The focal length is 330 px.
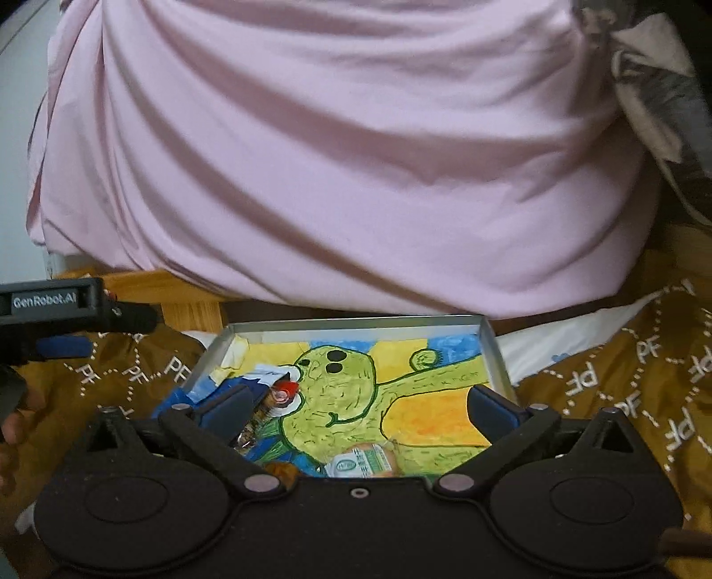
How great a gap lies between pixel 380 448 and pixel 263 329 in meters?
0.26

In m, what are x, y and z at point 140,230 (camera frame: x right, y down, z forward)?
(-0.375, -0.132, 0.467)

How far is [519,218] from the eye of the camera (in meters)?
0.40

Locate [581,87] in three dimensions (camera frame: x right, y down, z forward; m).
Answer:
(0.338, -0.338, 0.339)

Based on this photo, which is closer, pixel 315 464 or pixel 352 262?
pixel 315 464

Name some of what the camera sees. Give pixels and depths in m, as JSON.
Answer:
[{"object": "loose pale pink shirt", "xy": [334, 156], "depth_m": 0.413}]

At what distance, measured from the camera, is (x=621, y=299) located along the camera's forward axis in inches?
14.26

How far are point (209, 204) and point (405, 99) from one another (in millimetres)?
305

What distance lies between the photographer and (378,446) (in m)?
0.26

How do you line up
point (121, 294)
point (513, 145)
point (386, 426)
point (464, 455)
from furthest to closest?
1. point (121, 294)
2. point (513, 145)
3. point (386, 426)
4. point (464, 455)

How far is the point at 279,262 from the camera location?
1.361 ft

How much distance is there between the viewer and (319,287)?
41.5 cm

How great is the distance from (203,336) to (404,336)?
0.28 metres

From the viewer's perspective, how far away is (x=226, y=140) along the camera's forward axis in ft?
1.28

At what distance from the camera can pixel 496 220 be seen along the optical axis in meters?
0.40

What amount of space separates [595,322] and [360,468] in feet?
1.09

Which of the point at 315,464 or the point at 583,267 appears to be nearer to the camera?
the point at 315,464

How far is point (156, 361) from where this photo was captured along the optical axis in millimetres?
369
